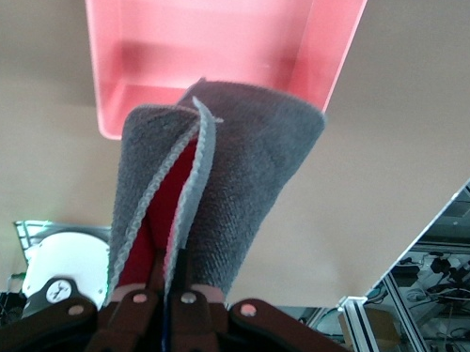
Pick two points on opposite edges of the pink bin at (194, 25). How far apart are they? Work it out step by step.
Real span ≈ 23.9 cm
Opposite edges: (88, 25), (356, 25)
Apparent span = 356 - 88 = 268 px
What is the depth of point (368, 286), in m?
0.826
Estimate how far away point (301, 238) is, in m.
0.699
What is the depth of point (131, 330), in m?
0.097
